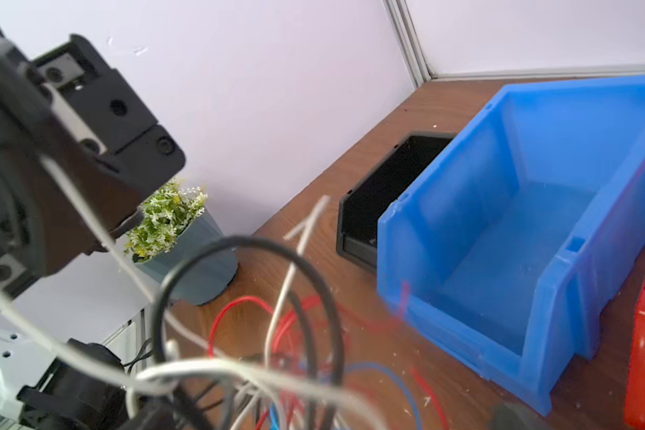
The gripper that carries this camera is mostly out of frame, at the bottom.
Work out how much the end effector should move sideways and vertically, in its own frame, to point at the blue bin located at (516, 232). 8.3 inches right; 3.5 inches down
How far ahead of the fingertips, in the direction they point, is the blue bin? 10.9 inches
